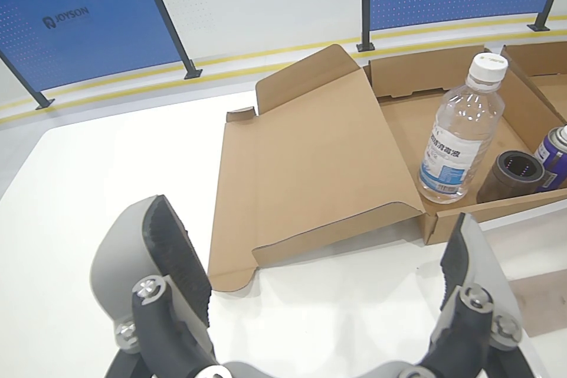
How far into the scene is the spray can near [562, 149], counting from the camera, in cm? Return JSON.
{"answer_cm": 28.9}

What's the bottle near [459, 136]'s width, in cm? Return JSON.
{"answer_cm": 6.2}

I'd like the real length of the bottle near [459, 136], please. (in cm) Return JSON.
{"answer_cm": 18.2}

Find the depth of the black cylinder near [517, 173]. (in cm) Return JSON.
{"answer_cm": 32.7}

